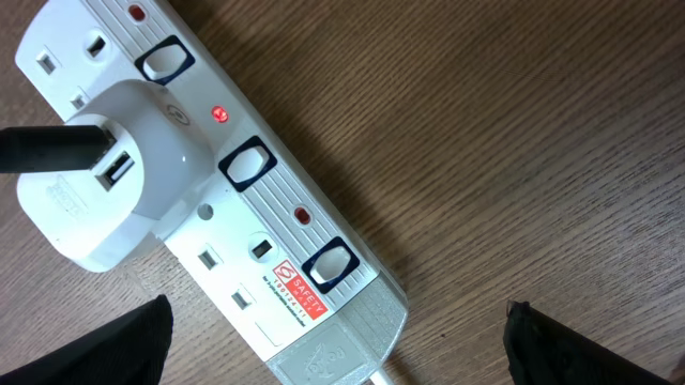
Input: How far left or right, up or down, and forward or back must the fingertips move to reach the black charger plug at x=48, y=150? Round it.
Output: left: 8 centimeters, up: 4 centimeters, forward: 1 centimeter
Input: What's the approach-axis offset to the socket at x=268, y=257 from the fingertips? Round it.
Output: approx. 5 centimeters
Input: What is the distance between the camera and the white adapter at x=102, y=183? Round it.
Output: approx. 11 centimeters
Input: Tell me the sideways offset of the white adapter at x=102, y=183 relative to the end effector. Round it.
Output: left: 8 centimeters
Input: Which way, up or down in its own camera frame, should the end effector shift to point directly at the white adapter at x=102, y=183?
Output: up
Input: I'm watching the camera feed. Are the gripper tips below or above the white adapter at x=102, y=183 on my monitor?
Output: below
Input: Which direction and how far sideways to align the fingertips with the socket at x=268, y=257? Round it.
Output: left: 3 centimeters
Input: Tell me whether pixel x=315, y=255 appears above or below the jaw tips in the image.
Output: above
